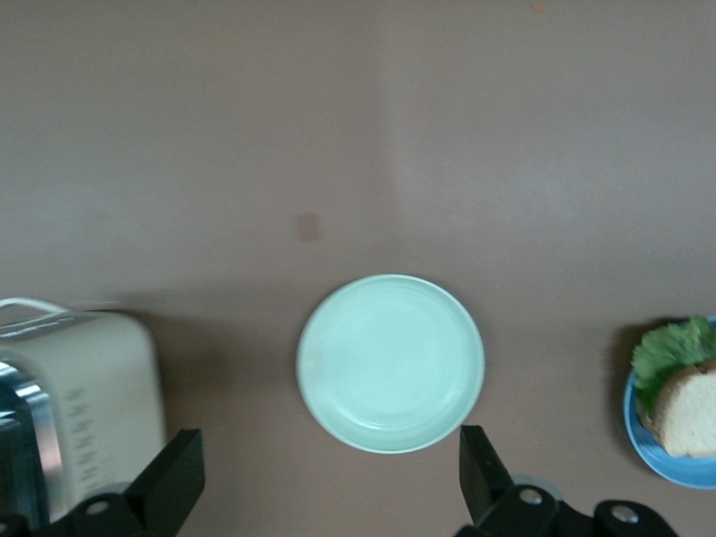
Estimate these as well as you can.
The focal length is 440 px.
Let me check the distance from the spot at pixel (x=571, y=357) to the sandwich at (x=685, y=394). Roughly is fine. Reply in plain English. Taking depth into account, the spot at pixel (x=571, y=357) and the sandwich at (x=685, y=394) are 11 cm apart.
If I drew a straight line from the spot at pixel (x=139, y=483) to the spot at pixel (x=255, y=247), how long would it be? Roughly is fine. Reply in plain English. Going straight from the spot at pixel (x=139, y=483) to the spot at pixel (x=255, y=247) covers 38 cm.
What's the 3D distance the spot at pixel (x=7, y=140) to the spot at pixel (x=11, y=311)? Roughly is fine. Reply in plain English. The spot at pixel (x=7, y=140) and the spot at pixel (x=11, y=311) sit about 19 cm from each other.
